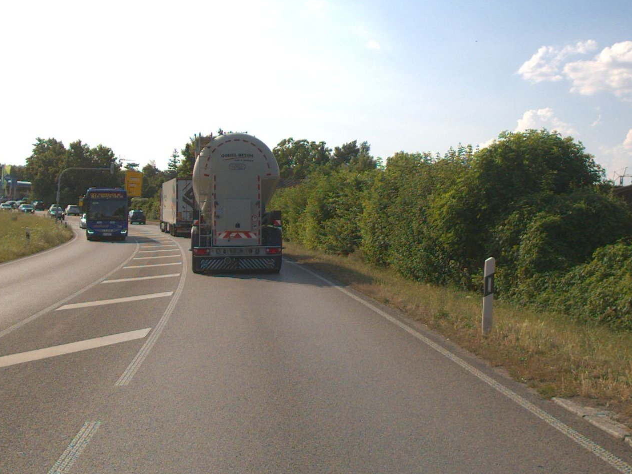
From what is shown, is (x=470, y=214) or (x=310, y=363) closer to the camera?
(x=310, y=363)

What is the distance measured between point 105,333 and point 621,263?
7273mm

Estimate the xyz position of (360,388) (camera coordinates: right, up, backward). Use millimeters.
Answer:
(413, -1335, -7541)

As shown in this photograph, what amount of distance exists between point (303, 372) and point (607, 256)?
26.3 ft

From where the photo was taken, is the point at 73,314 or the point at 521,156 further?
the point at 521,156

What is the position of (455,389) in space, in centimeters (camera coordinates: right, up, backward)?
(128, -134, -753)

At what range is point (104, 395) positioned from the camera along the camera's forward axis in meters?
6.97

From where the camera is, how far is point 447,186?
18963 millimetres

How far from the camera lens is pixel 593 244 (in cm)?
1573

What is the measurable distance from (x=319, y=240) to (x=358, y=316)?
23.3 meters

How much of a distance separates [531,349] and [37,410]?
5.44m

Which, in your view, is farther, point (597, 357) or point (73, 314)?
point (73, 314)

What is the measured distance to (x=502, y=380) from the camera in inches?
315

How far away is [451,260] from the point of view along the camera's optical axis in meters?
19.1

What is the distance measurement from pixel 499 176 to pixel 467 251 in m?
1.80

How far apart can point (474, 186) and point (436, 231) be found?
147 centimetres

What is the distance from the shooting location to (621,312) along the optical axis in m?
12.8

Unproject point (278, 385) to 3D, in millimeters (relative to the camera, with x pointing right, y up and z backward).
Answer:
(-348, -1308, -7482)

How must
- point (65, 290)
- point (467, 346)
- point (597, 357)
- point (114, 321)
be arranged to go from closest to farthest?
point (597, 357)
point (467, 346)
point (114, 321)
point (65, 290)

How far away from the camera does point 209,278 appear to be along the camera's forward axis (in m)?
20.4

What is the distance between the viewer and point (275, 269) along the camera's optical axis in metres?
22.0

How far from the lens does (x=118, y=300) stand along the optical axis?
592 inches

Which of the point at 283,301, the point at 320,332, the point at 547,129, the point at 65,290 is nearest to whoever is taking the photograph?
the point at 320,332
